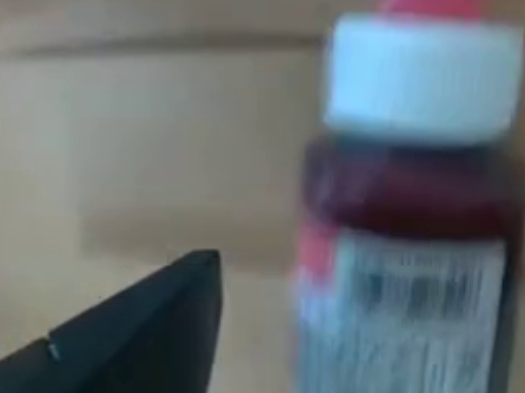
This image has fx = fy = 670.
Viewed in portrait after an anticlockwise quarter-turn, does the white cap at column 427, row 73 lie toward the top or bottom? Return JSON. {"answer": "top"}
To hold on to the white cap at column 427, row 73 with a single half-width crop, which side should I cut away, right or left? Return JSON. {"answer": "left"}
